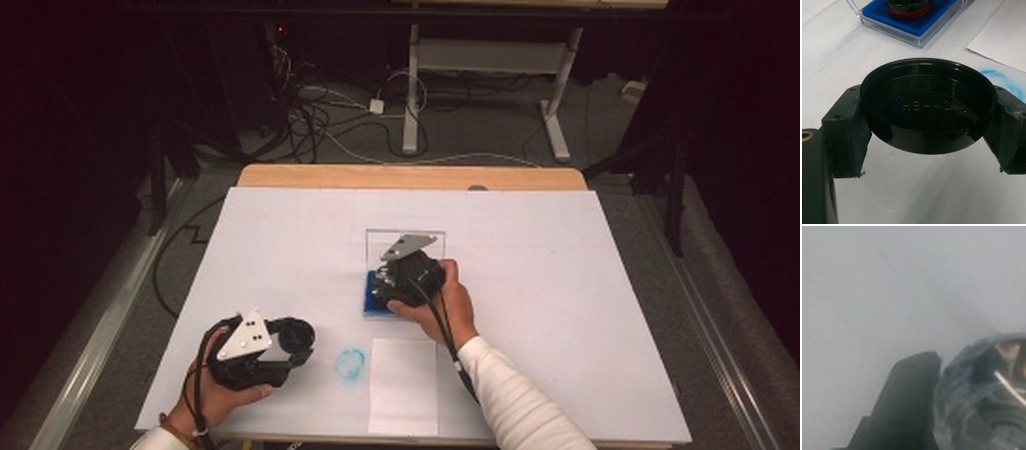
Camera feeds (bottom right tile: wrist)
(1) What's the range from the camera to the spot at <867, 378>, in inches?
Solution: 7.0
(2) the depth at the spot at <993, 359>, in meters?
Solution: 0.090
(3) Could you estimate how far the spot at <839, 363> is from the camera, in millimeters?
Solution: 182
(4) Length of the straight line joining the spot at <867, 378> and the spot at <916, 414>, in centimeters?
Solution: 9.8
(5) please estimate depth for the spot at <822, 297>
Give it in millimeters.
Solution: 201
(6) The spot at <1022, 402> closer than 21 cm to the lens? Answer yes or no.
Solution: yes
